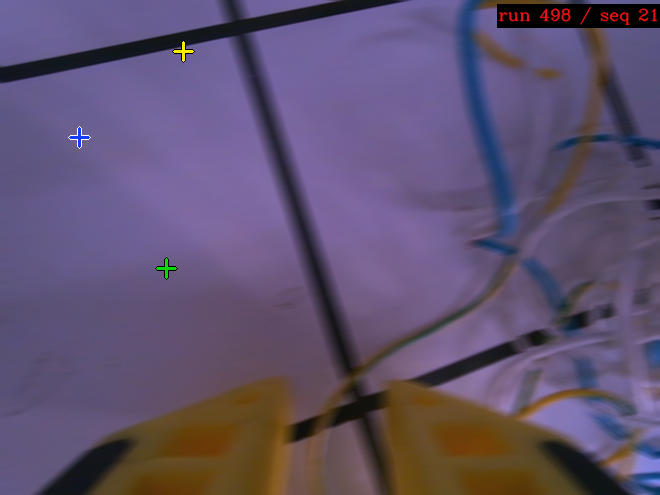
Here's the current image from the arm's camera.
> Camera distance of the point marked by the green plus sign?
around 9.5 cm
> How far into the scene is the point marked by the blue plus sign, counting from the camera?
around 9.5 cm
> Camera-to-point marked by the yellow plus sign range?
around 10.1 cm
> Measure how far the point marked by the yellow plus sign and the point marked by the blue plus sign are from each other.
around 3.3 cm
